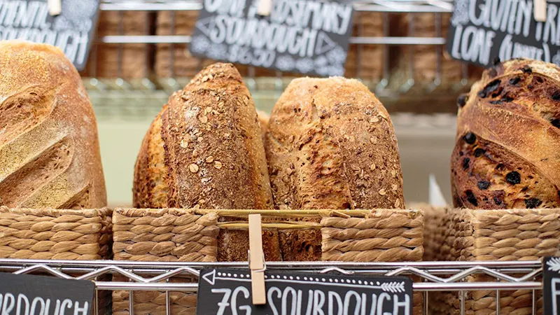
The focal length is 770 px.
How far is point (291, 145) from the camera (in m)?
0.726
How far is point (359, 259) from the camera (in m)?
0.630
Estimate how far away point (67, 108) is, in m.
0.719
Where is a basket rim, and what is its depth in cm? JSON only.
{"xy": [271, 211], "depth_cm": 62.5}
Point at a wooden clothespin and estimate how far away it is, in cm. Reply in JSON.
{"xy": [257, 260], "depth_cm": 60.2}
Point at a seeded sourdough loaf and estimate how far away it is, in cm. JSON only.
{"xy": [207, 157], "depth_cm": 67.8}
